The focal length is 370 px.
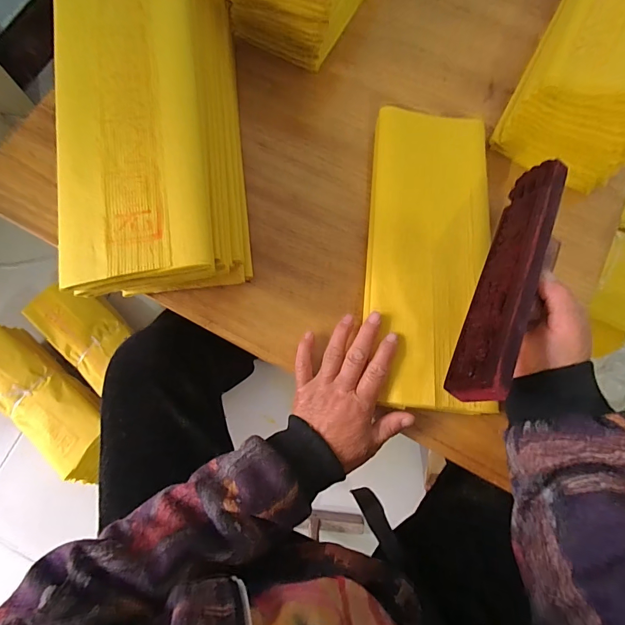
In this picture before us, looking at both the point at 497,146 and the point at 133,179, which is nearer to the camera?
the point at 133,179

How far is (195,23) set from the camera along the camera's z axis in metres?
0.360

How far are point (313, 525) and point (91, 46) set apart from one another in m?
0.781

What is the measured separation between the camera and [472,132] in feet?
1.387

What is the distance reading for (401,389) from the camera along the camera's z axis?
351 millimetres

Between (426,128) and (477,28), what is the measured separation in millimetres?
204

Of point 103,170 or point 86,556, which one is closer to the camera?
point 86,556

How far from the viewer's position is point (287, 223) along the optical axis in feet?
1.360

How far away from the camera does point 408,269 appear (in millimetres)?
376

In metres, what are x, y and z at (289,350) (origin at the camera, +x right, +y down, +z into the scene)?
(-0.025, 0.040, 0.384)

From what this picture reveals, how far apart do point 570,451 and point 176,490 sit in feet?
0.981

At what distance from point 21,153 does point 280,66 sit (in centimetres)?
32.8

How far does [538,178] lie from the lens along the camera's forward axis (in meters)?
0.365

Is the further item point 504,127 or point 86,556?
point 504,127

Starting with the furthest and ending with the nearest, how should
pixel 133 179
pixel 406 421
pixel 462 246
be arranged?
pixel 462 246 → pixel 406 421 → pixel 133 179

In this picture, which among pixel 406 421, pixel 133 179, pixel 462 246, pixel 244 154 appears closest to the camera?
pixel 133 179

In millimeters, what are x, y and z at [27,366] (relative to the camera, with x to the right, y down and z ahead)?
(-540, 103, 681)

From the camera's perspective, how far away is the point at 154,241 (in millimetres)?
288

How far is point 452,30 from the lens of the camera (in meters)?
0.487

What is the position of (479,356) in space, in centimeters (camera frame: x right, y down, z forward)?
(12.3, 3.3, 28.0)

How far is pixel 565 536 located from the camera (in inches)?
10.42

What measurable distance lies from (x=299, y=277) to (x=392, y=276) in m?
0.098

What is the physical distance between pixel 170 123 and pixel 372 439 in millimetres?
328
